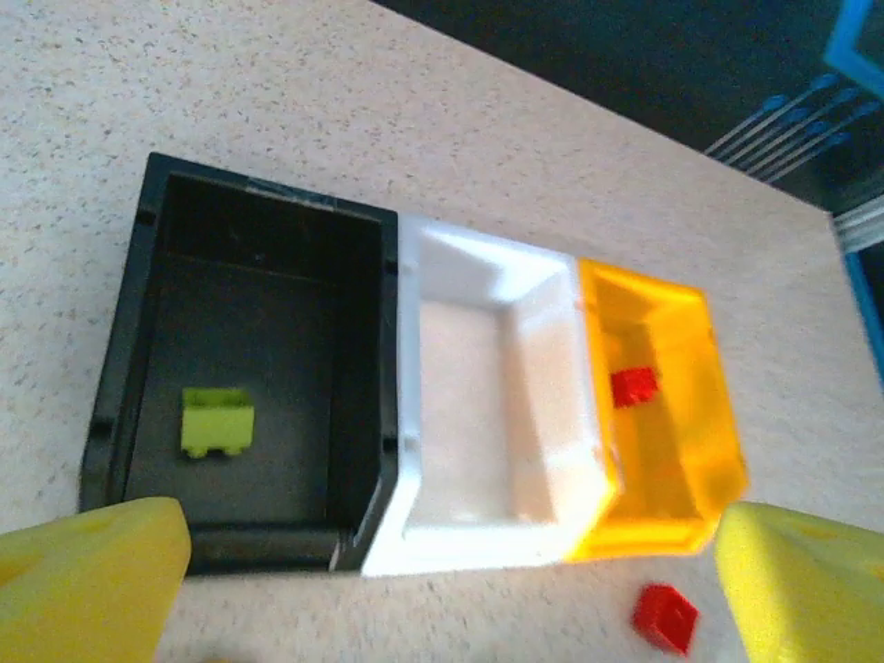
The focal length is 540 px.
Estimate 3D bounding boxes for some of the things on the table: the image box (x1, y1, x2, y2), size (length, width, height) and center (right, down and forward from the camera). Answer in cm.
1. white bin: [363, 215, 611, 575], [17.8, 12.1, 7.9], [1.5, 4.1, 31.3] cm

